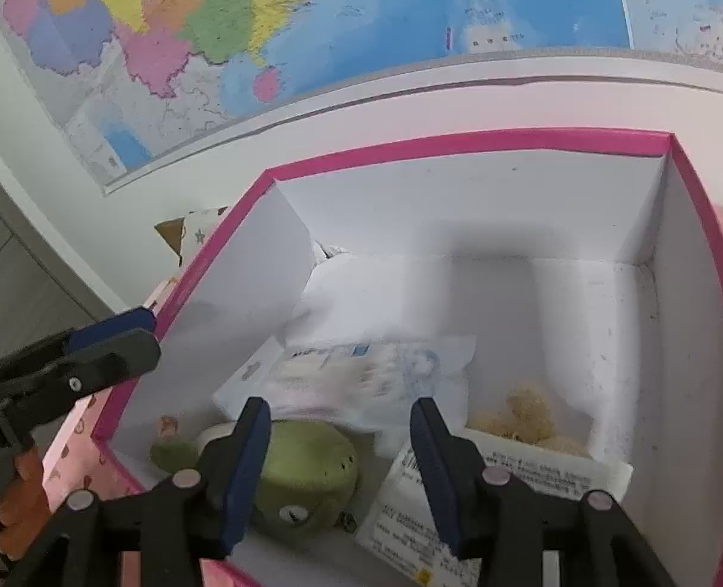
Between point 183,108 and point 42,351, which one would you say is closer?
point 42,351

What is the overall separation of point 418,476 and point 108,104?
549 millimetres

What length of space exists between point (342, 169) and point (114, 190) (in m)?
0.538

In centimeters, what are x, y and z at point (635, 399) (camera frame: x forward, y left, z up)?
(16.0, -15.7, -5.7)

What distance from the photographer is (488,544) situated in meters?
0.060

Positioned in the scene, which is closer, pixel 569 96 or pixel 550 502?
pixel 550 502

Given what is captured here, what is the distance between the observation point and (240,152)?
1.168ft

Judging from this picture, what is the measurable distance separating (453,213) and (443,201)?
0.013 metres

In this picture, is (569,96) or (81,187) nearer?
(569,96)

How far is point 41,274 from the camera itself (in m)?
0.965

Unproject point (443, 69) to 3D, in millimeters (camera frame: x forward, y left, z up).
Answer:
(210, -56, 150)

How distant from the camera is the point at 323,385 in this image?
0.723 feet

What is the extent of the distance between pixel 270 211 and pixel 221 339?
110 millimetres

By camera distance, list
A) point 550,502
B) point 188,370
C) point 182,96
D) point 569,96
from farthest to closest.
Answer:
1. point 182,96
2. point 188,370
3. point 569,96
4. point 550,502

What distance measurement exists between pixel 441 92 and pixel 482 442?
0.219 metres

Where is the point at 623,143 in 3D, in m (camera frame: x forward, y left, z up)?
(0.151, -0.142, 0.083)

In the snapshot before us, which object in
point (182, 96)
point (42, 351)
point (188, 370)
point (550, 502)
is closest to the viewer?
point (550, 502)

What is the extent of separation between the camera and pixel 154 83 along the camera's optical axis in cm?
31.3

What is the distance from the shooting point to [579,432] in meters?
0.167

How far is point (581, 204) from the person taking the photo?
0.196 metres

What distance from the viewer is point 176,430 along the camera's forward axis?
0.710 ft

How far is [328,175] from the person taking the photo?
0.870 feet

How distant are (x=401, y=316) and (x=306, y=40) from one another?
0.222 metres
